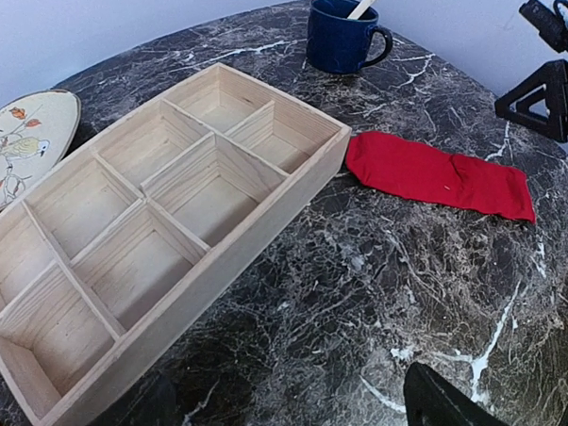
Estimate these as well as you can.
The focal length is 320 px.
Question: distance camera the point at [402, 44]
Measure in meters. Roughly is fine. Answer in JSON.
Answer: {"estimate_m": 0.49}

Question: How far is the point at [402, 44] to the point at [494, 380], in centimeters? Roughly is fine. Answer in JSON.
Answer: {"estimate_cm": 52}

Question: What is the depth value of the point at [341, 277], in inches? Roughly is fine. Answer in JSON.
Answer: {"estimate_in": 9}

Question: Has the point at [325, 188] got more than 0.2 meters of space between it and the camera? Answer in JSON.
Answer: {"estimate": true}

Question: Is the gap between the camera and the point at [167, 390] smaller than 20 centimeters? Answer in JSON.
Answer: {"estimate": true}

